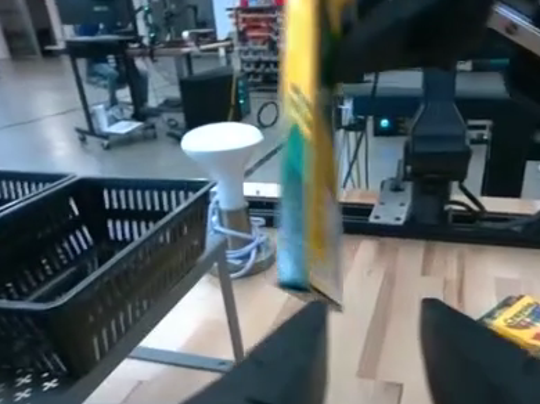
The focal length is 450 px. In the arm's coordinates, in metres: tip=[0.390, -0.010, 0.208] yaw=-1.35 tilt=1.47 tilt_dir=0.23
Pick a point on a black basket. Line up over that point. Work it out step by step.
Black basket: pixel (50, 276)
Spot straight below the gripper: below the image
Error right in the image ≈ -0.216 m
Error up in the image ≈ 0.181 m
Image right, in the arm's axes = (cos(yaw), sin(yaw)) = (cos(-1.35), sin(-1.35)) = (0.219, -0.976)
Image up, in the arm's axes = (-sin(yaw), cos(yaw)) = (0.976, 0.219)
Move = error right × image right + error up × image up = -0.216 × (0.219, -0.976) + 0.181 × (0.976, 0.219) = (0.129, 0.250) m
New position = tip + move = (0.390, -0.010) + (0.129, 0.250) = (0.519, 0.240) m
Distance to move = √(0.129² + 0.250²) = 0.281 m
Lined up already (within 0.02 m)? 0.281 ≥ 0.02, so no
